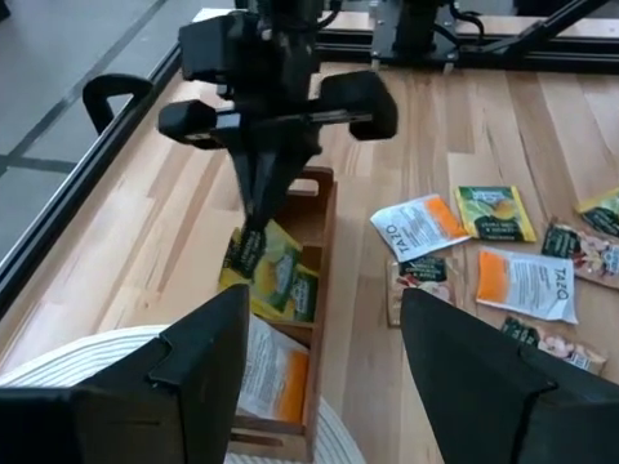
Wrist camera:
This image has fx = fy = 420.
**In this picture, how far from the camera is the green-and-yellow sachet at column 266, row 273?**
328 millimetres.

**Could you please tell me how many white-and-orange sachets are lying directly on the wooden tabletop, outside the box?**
There are two white-and-orange sachets lying directly on the tabletop.

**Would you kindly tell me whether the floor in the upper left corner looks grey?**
Yes, it looks grey.

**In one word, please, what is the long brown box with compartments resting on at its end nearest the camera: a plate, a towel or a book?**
Plate

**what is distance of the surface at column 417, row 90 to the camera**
595 millimetres.

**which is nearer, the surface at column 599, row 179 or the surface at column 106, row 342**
The surface at column 106, row 342.

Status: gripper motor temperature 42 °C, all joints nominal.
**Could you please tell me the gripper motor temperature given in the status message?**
The gripper motor temperature is 42 °C.

